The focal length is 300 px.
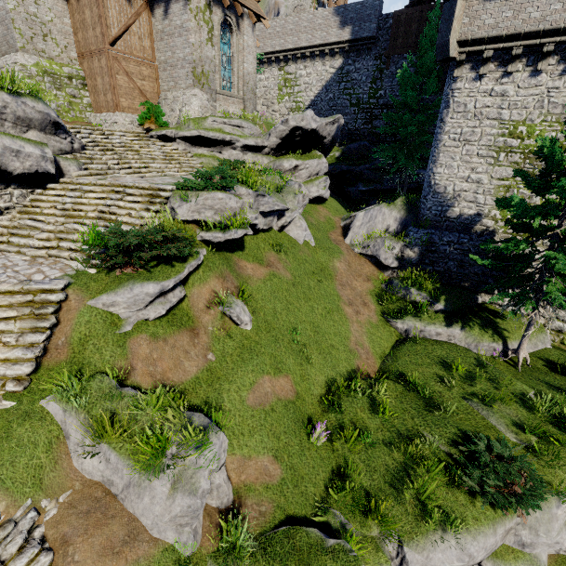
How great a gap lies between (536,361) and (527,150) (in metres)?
9.16

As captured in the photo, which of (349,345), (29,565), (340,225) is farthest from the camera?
(340,225)

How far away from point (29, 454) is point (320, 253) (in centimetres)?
1302

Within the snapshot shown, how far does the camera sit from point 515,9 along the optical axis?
11.5 meters

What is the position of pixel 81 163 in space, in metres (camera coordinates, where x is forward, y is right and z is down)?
(11.82, -8.11, -4.82)

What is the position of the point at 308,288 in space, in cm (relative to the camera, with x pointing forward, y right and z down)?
(1296, 109, 24)

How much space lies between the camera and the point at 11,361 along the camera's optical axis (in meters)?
6.10

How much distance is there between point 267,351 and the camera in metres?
9.45

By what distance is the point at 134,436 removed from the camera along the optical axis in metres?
5.86

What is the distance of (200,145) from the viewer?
17329 millimetres

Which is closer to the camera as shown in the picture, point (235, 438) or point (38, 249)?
point (235, 438)

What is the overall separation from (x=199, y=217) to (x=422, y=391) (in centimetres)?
1015

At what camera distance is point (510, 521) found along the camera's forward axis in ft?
26.0

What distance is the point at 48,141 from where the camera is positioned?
10986 mm

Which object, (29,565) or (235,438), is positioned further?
(235,438)

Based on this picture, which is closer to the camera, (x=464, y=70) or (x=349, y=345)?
(x=349, y=345)

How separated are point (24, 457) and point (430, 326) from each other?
13930 mm

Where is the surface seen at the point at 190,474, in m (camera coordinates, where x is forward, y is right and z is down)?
(5.76, -1.77, 3.68)

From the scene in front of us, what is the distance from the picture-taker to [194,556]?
569 cm

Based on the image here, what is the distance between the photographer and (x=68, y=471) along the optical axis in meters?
5.53

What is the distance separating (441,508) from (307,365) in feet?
16.7

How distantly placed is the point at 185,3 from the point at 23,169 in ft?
43.1

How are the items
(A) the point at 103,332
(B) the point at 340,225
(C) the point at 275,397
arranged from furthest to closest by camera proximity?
(B) the point at 340,225 → (C) the point at 275,397 → (A) the point at 103,332
